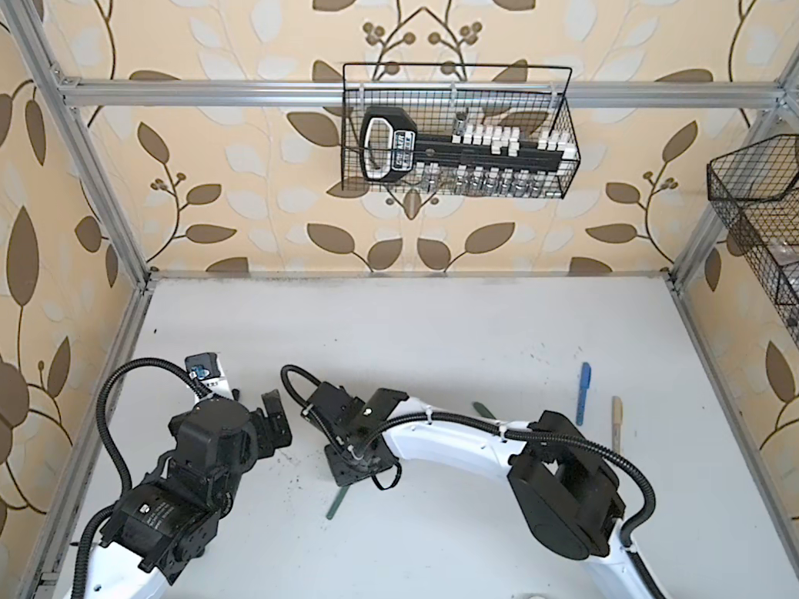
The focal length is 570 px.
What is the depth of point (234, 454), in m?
0.569
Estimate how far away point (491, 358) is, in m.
1.085
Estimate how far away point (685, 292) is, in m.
1.253
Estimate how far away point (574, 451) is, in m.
0.568
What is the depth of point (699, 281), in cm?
120.8
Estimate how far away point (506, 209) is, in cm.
112.8
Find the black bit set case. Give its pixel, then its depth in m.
(469, 158), 0.846 m
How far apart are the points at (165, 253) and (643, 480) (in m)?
1.050
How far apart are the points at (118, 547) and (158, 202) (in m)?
0.794
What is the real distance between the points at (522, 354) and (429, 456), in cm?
52.4
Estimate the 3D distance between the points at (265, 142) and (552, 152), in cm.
49.5
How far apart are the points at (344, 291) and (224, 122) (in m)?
0.415
